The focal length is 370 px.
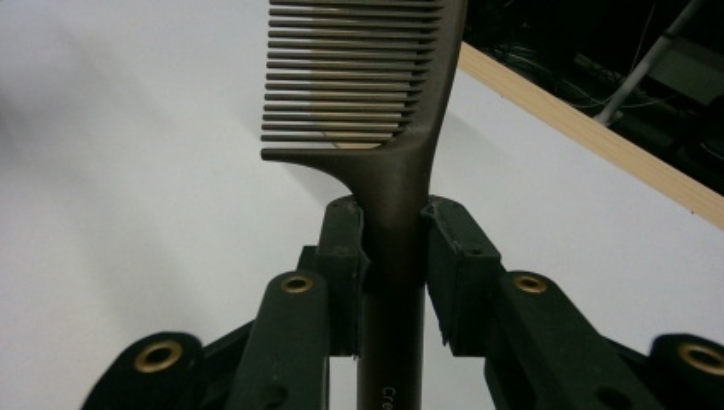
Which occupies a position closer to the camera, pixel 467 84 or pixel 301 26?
pixel 301 26

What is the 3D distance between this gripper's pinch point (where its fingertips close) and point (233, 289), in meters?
0.15

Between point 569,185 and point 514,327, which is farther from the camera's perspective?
point 569,185

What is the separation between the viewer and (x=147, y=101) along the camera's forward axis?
325mm

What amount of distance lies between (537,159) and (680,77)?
135.3cm

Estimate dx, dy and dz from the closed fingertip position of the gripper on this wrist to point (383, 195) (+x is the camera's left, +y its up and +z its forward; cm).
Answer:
(0.3, 0.9, -1.8)

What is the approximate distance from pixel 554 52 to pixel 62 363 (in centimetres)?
183.4

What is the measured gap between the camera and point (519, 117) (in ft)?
1.25

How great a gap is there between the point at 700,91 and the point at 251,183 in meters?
1.57

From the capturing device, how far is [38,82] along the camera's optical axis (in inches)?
12.68

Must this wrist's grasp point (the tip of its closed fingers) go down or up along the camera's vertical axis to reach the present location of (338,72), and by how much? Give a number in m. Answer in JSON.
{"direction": "up", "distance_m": 0.041}

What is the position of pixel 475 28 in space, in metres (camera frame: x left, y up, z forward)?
(-0.532, 0.821, 1.722)

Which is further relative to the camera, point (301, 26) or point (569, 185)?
point (569, 185)

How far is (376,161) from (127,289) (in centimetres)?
19.8

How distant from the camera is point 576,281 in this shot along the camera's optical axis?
262 mm

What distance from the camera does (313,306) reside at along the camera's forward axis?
64 mm

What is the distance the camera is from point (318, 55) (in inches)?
3.73

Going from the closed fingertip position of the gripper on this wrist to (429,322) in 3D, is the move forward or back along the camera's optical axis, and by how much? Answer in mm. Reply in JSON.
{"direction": "forward", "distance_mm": 117}

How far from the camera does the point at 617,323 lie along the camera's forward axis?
0.803 feet

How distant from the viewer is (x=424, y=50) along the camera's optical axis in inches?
3.75

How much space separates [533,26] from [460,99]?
5.380ft

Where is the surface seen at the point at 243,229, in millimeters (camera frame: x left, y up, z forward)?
(81, -17, 255)

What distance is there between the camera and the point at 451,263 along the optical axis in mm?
76

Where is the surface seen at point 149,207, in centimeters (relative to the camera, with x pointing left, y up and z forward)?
(14.7, -0.2, 25.7)

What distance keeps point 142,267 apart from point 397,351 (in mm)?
196

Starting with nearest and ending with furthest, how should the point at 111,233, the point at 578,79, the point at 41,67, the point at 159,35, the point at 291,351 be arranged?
the point at 291,351 → the point at 111,233 → the point at 41,67 → the point at 159,35 → the point at 578,79

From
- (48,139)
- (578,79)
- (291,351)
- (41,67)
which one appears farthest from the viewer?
(578,79)
